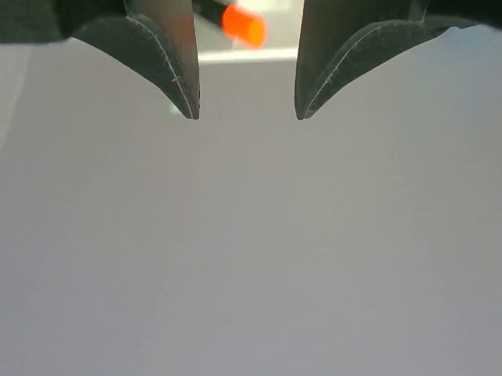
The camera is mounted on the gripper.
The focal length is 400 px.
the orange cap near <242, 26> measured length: 4cm.
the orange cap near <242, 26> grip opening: 2cm.
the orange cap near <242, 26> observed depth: 31cm.
